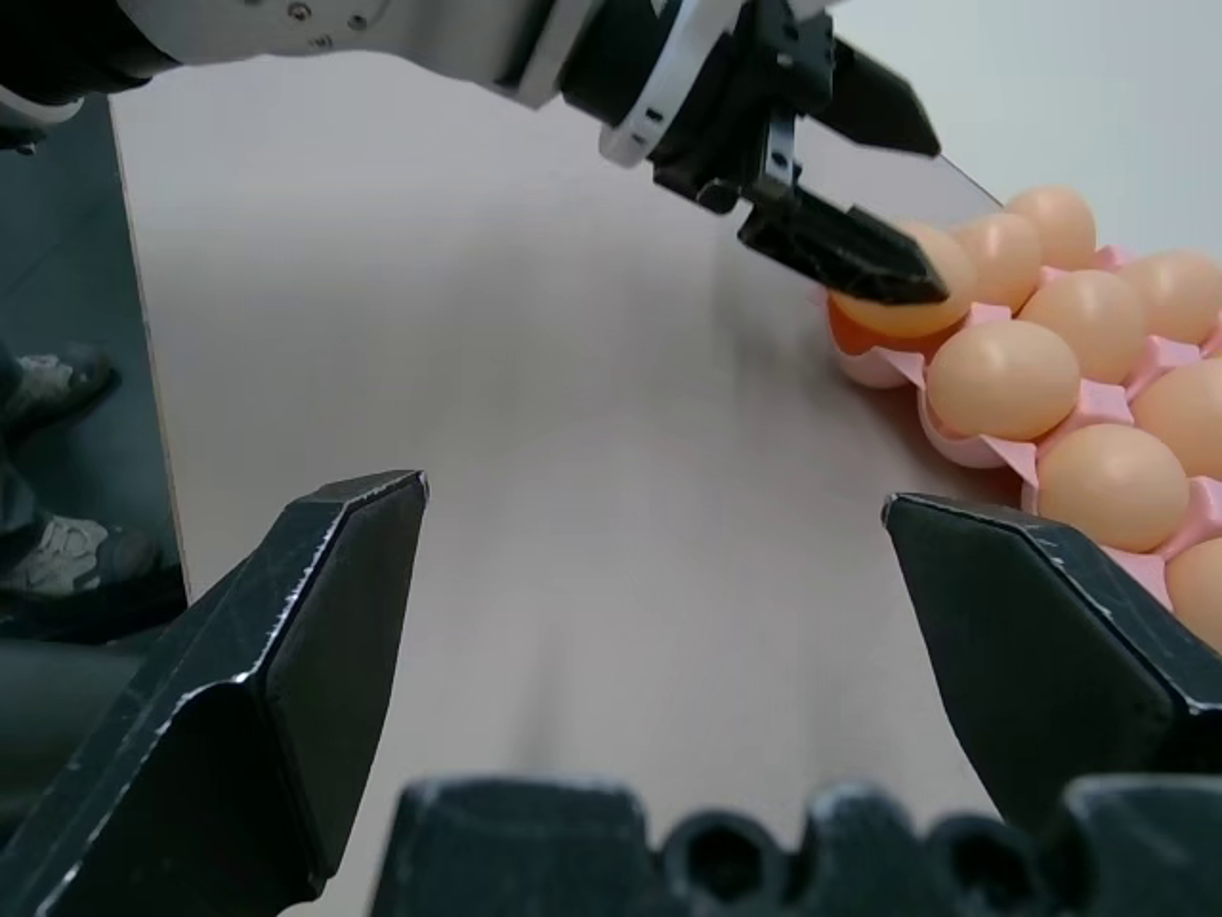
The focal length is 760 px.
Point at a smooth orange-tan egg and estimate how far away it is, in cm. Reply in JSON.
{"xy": [1096, 314], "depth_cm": 25.7}
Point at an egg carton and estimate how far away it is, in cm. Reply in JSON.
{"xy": [881, 362], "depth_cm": 27.0}
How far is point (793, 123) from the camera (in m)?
0.225
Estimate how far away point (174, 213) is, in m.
0.319
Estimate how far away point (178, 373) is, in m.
0.266
